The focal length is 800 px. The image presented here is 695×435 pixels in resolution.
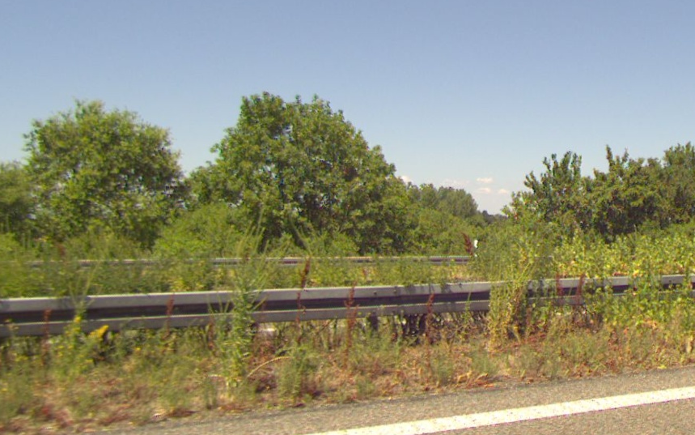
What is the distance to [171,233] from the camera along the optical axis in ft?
106

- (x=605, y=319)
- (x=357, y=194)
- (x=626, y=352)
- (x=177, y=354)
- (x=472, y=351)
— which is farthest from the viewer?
(x=357, y=194)

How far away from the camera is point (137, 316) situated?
743 cm

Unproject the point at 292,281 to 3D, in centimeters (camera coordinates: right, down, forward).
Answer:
(-53, 63, 848)

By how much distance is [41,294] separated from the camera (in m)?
7.56

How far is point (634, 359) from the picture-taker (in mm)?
7532

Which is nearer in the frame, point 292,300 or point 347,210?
point 292,300

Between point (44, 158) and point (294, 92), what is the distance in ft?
34.5

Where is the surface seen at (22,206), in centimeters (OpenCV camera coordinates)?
(-1169, -37, 3239)

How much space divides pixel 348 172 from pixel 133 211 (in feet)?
28.0

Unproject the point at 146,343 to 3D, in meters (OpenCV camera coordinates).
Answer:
(-1.71, 1.06, 7.52)

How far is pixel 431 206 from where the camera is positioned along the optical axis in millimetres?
35742

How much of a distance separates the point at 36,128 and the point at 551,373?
32.4 m

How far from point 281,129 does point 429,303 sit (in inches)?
1078

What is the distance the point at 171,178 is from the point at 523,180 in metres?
17.2

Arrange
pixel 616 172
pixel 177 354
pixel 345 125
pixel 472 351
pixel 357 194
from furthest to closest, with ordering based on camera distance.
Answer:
pixel 616 172 → pixel 345 125 → pixel 357 194 → pixel 472 351 → pixel 177 354

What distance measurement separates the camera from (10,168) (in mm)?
32537

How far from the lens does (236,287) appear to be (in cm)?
765

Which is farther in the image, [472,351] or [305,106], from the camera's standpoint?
[305,106]

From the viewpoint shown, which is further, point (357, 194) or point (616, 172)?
point (616, 172)

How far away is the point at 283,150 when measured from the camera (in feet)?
110

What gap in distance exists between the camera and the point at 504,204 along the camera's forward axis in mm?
37423

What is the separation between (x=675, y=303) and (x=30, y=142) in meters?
31.8
